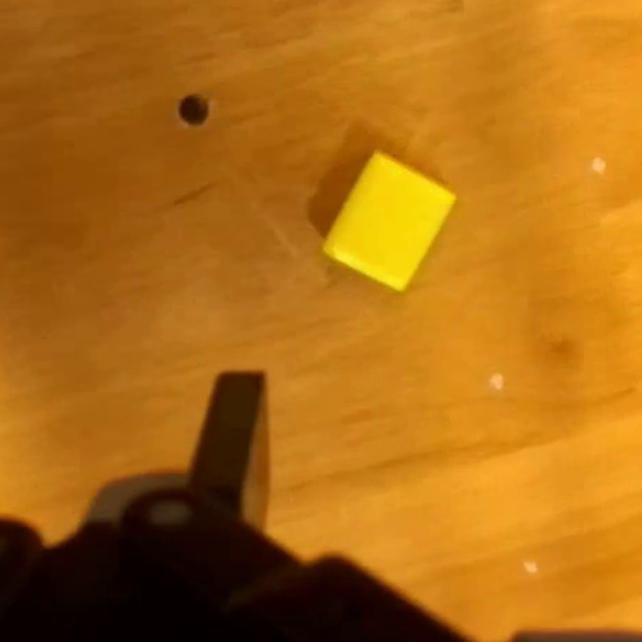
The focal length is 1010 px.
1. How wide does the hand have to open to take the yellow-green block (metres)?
I'd say 0.029 m.
